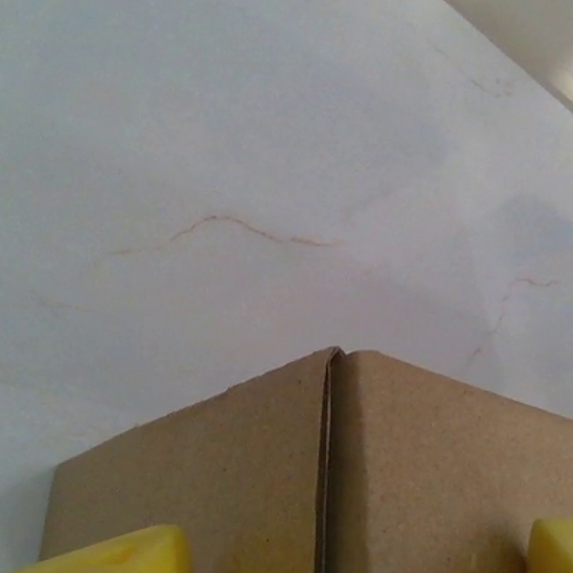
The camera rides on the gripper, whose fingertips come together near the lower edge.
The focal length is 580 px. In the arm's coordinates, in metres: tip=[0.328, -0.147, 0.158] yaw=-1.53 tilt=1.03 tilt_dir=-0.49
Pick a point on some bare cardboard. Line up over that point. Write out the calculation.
Bare cardboard: pixel (229, 467)
Going straight down, the gripper lands at: (355, 553)
Offset right in the image: about -0.012 m
Offset up in the image: about 0.016 m
Image right, in the arm's axes = (cos(yaw), sin(yaw)) = (cos(-1.53), sin(-1.53)) = (0.041, -0.999)
Image up, in the arm's axes = (-sin(yaw), cos(yaw)) = (0.999, 0.041)
Move = offset right * image right + offset up * image up = -0.012 * (0.041, -0.999) + 0.016 * (0.999, 0.041) = (0.015, 0.013) m
Target = tip + move = (0.328, -0.147) + (0.015, 0.013) = (0.343, -0.134) m
Distance to move = sqrt(0.015^2 + 0.013^2) = 0.01985 m
Already lined up (within 0.02 m)? 0.01985 < 0.02, so yes
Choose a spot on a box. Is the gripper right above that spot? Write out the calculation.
Box: pixel (356, 494)
Going straight down, the gripper lands at: (355, 553)
Offset right in the image: about -0.009 m
Offset up in the image: about 0.007 m
Image right, in the arm's axes = (cos(yaw), sin(yaw)) = (cos(-1.53), sin(-1.53)) = (0.041, -0.999)
Image up, in the arm's axes = (-sin(yaw), cos(yaw)) = (0.999, 0.041)
Move = offset right * image right + offset up * image up = -0.009 * (0.041, -0.999) + 0.007 * (0.999, 0.041) = (0.007, 0.009) m
Target = tip + move = (0.328, -0.147) + (0.007, 0.009) = (0.335, -0.138) m
Distance to move = sqrt(0.007^2 + 0.009^2) = 0.011 m
Lined up (within 0.02 m)? 0.011 < 0.02, so yes
